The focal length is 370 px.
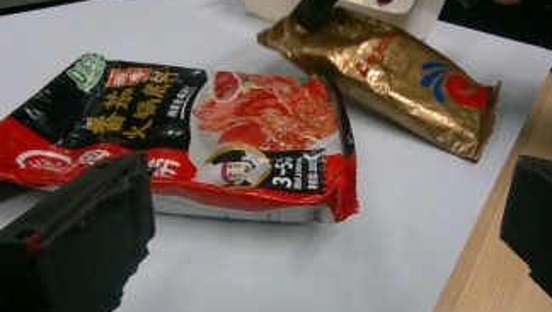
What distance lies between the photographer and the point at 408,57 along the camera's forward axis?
0.29m

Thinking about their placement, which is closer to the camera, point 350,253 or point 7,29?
point 350,253

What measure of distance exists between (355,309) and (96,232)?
13.4 centimetres

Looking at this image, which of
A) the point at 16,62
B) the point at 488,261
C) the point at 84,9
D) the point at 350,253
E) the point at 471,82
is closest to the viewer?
the point at 350,253

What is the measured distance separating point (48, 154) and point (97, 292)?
0.18m

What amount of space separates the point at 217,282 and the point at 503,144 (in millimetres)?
241

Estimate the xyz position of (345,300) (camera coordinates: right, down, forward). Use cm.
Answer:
(3.2, 6.8, 17.1)

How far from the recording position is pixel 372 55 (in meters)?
0.29

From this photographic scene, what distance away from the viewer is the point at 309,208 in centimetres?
18.2

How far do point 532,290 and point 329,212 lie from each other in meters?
0.13

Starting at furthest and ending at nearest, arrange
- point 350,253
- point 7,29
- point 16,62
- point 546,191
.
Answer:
point 7,29, point 16,62, point 350,253, point 546,191

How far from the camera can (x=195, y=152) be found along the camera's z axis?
21.4 cm

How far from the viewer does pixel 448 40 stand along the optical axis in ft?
1.49

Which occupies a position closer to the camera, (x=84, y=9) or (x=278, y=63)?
(x=278, y=63)

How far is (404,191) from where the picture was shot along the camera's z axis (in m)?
0.23

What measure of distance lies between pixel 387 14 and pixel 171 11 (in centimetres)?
26.7

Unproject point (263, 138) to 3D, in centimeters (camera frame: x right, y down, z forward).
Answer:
(-0.7, -1.0, 21.1)

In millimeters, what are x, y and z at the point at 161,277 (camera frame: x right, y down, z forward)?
(-54, 57, 177)

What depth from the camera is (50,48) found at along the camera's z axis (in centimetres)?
36.2

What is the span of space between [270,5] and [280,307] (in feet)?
1.20

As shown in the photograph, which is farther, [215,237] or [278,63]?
[278,63]

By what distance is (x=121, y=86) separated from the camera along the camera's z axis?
275 mm

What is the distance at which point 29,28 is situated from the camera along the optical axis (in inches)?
15.61
